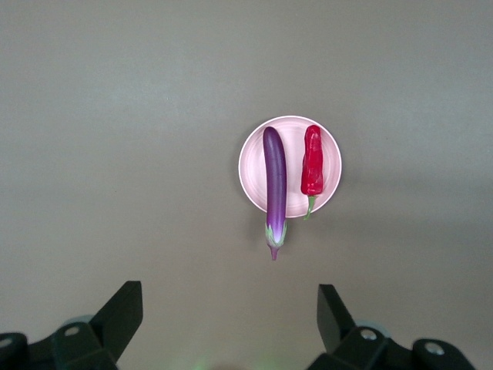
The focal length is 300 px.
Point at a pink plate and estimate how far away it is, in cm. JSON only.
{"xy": [290, 126], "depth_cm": 58.0}
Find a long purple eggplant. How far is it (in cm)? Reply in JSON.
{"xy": [274, 154], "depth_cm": 55.3}
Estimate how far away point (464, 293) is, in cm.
63.2
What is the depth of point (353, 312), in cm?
65.3
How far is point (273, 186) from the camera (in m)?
0.556
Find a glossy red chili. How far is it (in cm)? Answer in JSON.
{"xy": [312, 175], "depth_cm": 55.3}
